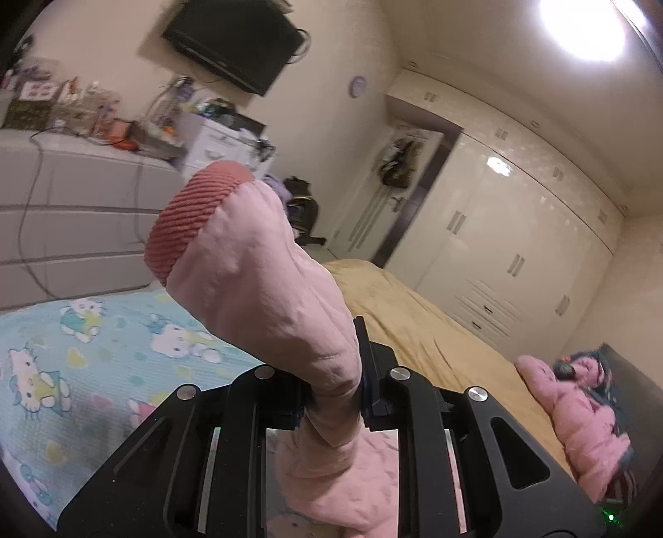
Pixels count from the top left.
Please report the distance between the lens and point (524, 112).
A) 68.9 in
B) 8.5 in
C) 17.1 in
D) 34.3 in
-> A
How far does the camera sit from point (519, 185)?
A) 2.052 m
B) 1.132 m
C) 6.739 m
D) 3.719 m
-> A
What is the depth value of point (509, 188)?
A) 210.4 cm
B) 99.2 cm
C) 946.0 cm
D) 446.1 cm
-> A
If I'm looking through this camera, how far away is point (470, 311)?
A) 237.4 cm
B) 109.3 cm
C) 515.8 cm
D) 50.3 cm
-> A
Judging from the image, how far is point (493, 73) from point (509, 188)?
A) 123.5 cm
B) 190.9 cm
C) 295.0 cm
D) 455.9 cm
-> A
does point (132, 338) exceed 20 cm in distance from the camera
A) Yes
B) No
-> A
